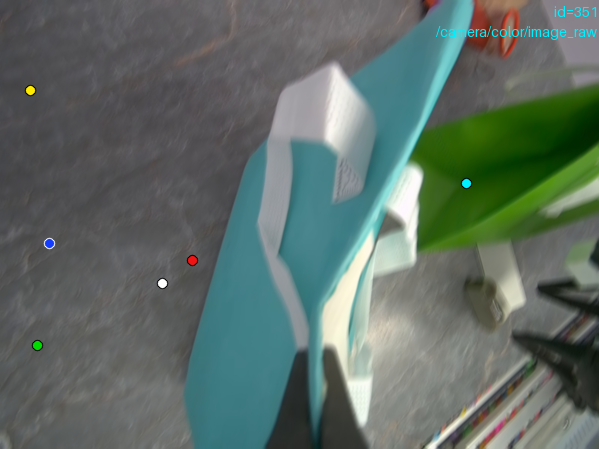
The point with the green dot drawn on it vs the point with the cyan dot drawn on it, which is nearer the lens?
point with the green dot drawn on it
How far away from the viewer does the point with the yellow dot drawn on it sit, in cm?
25.3
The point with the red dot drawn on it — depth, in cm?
27.2
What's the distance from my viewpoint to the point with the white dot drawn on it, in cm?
26.3
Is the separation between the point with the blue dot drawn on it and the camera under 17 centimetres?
no
